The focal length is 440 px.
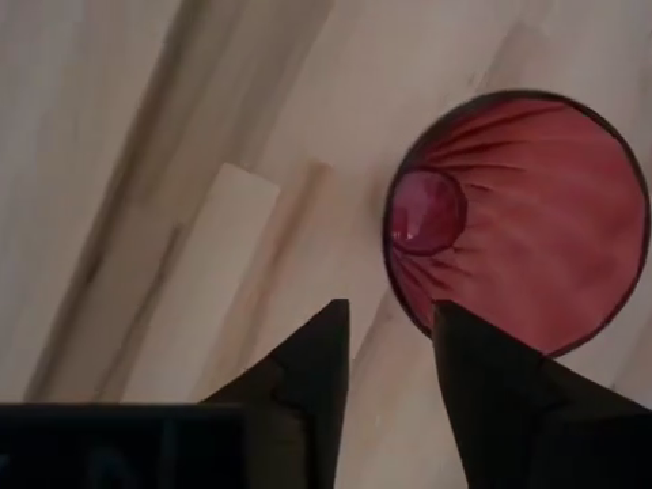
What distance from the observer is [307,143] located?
0.290 m

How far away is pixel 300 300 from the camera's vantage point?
303 millimetres

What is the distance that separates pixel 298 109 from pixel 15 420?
270mm

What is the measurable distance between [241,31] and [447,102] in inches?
5.50

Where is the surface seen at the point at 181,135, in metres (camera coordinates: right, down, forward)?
(-0.092, -0.070, 0.290)

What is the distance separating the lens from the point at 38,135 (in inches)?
9.69

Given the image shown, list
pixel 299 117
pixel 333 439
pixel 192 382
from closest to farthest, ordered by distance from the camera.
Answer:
pixel 333 439 < pixel 299 117 < pixel 192 382

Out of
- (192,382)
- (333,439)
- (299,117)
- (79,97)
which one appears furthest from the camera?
(192,382)

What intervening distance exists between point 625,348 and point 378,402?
18.8cm

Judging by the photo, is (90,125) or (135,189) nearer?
(90,125)

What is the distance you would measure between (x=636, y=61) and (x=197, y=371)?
0.367 meters

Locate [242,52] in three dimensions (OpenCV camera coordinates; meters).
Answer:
(-0.052, -0.122, 0.283)

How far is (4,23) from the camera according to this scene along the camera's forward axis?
239 mm

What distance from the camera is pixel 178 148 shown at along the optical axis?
0.954 ft

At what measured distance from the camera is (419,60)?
28.3 centimetres

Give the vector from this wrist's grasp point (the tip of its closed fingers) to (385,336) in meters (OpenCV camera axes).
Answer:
(0.024, 0.044, 0.198)

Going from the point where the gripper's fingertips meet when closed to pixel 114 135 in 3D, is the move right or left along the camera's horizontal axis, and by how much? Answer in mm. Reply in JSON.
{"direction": "left", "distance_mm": 132}

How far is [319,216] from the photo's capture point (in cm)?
29.6

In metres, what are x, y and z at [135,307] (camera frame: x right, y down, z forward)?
(-0.127, 0.042, 0.304)

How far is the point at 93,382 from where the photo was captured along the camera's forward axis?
1.017 feet

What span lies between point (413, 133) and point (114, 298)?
0.746ft

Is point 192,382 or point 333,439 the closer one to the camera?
point 333,439

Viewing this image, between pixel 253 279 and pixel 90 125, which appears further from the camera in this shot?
pixel 253 279

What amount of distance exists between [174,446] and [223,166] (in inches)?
10.64

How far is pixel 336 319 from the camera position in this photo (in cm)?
9.2

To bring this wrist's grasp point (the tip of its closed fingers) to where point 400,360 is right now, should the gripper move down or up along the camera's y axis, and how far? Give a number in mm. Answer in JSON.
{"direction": "down", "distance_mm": 62}

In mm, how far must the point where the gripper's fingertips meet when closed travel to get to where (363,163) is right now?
198
